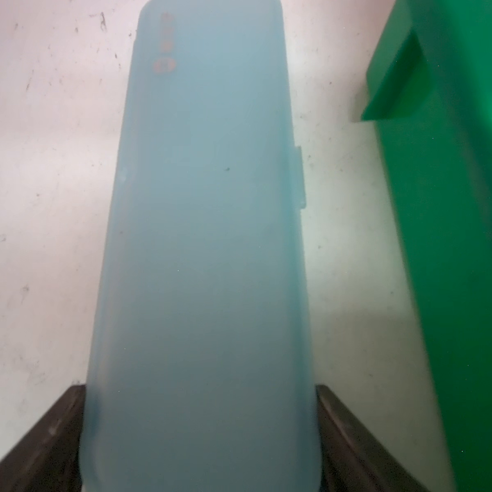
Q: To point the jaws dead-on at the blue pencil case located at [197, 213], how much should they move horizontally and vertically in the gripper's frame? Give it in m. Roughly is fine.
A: Move the gripper 0.01 metres to the left and 0.05 metres up.
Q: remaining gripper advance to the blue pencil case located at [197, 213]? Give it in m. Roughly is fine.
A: Looks like 0.05 metres.
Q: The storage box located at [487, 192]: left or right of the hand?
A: From what I can see, right.
